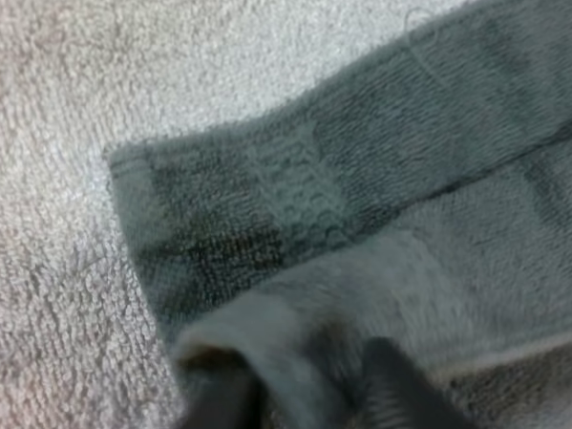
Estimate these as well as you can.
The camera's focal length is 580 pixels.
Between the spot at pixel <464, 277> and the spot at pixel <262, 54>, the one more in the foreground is the spot at pixel <464, 277>.
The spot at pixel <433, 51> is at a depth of 6 in.
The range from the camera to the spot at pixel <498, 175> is 6 in.
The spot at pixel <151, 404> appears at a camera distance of 7 in.
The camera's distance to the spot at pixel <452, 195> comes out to 6 in.
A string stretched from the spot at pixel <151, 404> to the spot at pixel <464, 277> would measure 4 in.
